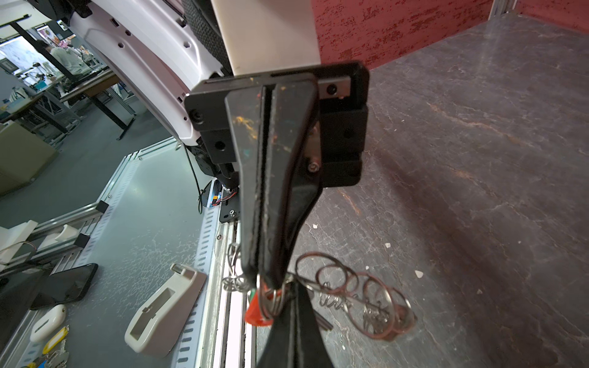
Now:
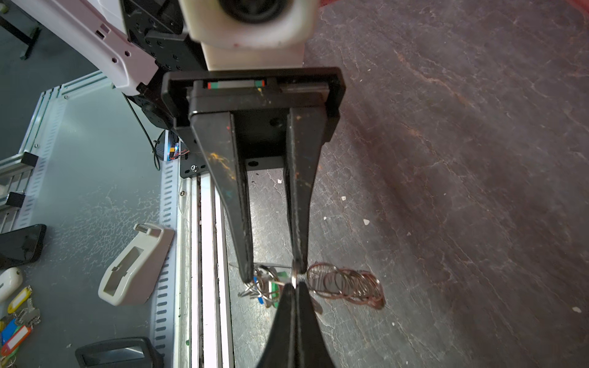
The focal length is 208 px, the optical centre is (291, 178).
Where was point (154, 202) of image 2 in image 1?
[192, 245]
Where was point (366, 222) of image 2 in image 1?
[419, 274]
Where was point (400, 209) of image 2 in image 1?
[461, 259]
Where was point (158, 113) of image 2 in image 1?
[207, 161]
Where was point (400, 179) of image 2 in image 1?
[455, 224]
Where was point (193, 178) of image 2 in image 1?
[231, 223]
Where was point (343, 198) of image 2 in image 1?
[387, 245]
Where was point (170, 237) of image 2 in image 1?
[201, 281]
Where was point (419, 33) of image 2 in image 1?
[450, 86]
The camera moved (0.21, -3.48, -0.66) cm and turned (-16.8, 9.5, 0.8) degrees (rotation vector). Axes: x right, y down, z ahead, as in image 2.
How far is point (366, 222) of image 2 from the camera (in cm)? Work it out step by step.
In image 1: (419, 274)
Lens distortion: small, but non-square pixels can throw off triangulation
Depth ≈ 32.0 cm
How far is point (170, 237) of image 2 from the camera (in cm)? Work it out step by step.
In image 1: (201, 281)
Lens distortion: small, but non-square pixels can throw off triangulation
Depth ≈ 36.9 cm
